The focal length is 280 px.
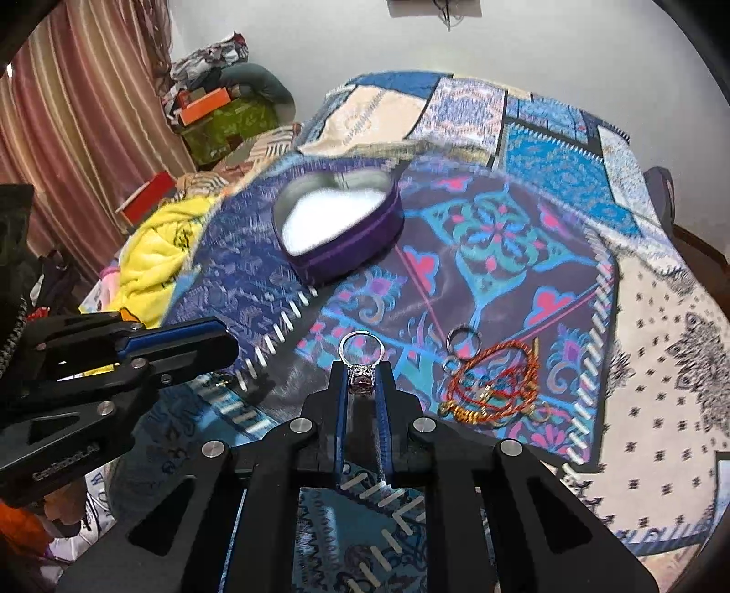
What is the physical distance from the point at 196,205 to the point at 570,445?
61.5cm

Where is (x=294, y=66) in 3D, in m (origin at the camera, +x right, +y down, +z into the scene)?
(-0.348, -1.338, 1.159)

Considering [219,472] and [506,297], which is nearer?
[219,472]

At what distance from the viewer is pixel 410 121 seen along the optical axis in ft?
1.577

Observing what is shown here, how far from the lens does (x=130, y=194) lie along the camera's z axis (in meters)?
1.245

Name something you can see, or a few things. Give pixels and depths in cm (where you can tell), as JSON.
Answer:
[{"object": "bracelet", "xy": [491, 386]}, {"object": "striped curtain", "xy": [82, 114]}, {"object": "silver ring", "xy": [362, 361]}, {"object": "plain ring", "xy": [463, 340]}, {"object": "tin", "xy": [338, 228], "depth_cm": 18.3}]

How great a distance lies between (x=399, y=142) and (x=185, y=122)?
4.487ft

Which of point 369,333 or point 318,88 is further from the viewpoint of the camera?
point 318,88

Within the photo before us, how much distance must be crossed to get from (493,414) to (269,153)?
3.394 ft

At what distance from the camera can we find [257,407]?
148mm

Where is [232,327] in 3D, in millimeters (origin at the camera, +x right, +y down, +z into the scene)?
(-87, 18, 186)

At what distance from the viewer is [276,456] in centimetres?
6.4

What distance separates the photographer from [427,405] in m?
0.143

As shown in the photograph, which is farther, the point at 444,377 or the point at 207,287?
the point at 207,287

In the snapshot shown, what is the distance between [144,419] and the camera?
144mm

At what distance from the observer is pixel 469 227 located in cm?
18.7

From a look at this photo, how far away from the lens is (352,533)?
0.100 meters

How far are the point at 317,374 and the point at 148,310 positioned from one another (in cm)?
38.0
